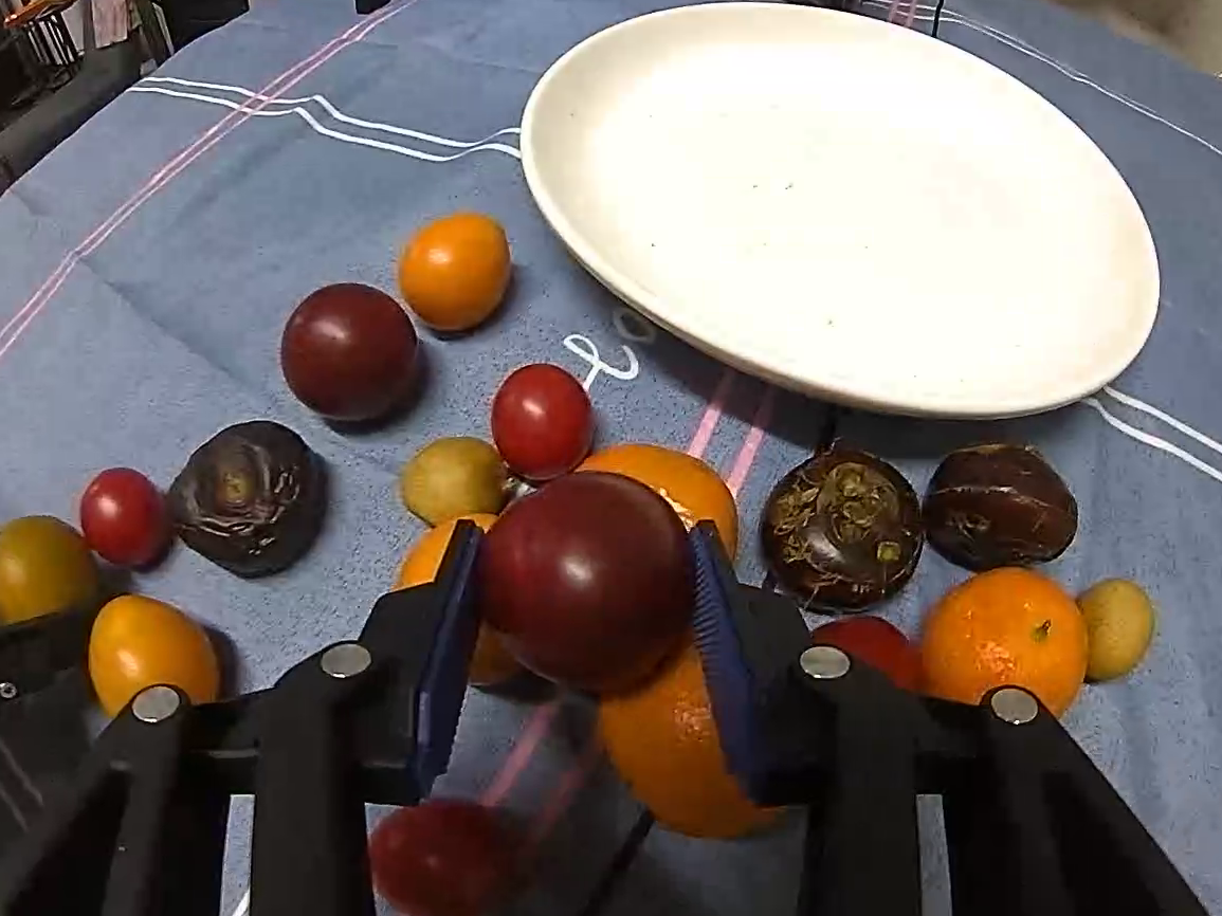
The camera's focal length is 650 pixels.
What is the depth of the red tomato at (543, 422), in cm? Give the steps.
True size ≈ 2.7 cm
Opposite edges: (491, 422), (591, 422)
Size in the image = 591 - 491 = 100 px
Distance = focal length · true size / size in the image = 650 · 2.7 / 100 = 17.6 cm
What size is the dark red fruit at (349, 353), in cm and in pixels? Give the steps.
True size ≈ 4.1 cm
Opposite edges: (349, 282), (349, 421)
Size in the image = 421 - 282 = 139 px
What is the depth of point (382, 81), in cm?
33.1
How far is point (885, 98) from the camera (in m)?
0.280
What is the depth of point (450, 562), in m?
0.100
